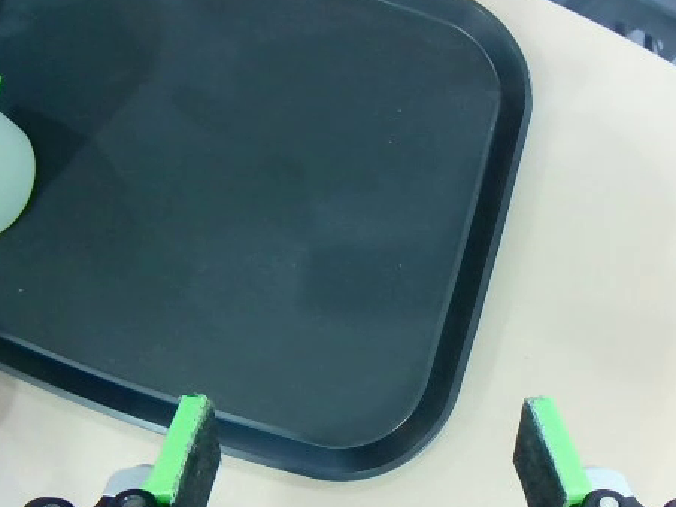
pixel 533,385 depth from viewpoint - 278 millimeters.
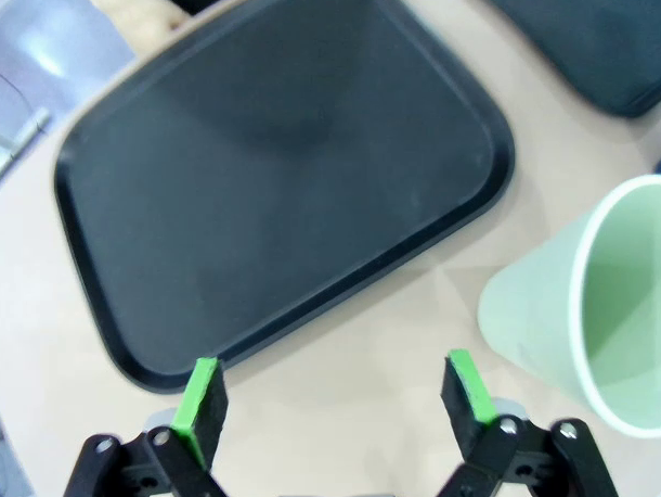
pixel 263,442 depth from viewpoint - 254 millimeters.
